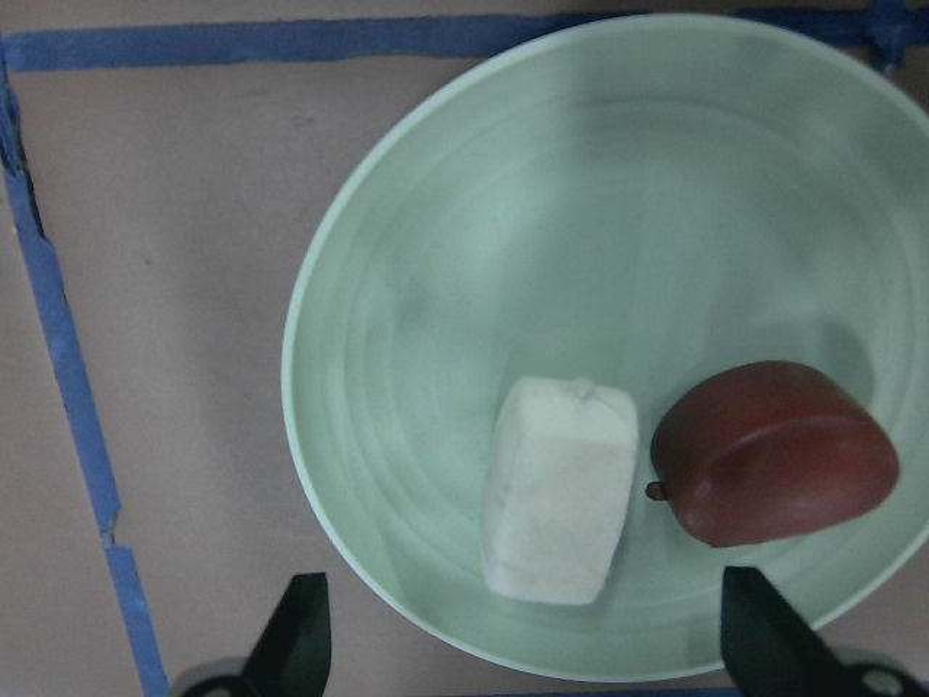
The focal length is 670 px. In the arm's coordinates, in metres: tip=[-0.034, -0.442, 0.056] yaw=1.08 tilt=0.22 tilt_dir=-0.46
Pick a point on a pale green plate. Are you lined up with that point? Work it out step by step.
Pale green plate: pixel (646, 204)
Where the gripper would land: (514, 542)
Offset right in the image ~ 0.041 m
Offset up in the image ~ 0.083 m
Image right, in the arm's axes = (cos(yaw), sin(yaw)) = (cos(1.08), sin(1.08)) = (0.471, 0.882)
Image up, in the arm's axes = (-sin(yaw), cos(yaw)) = (-0.882, 0.471)
Move = offset right * image right + offset up * image up = 0.041 * (0.471, 0.882) + 0.083 * (-0.882, 0.471) = (-0.054, 0.075) m
Target = tip + move = (-0.034, -0.442) + (-0.054, 0.075) = (-0.088, -0.367) m
Distance to move = sqrt((-0.054)**2 + 0.075**2) = 0.092 m
Lined up (within 0.02 m)? 0.092 >= 0.02, so no
